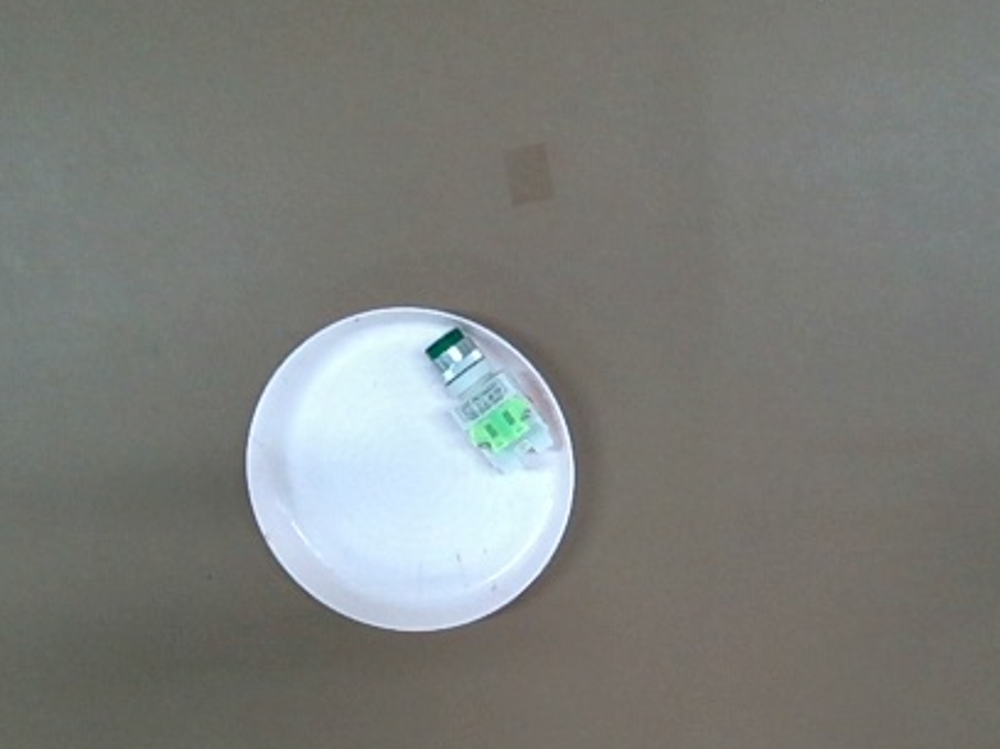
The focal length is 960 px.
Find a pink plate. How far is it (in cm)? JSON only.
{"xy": [384, 534], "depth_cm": 56.1}
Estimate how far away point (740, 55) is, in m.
0.51
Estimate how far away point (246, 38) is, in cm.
51.8
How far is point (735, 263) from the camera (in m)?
0.53
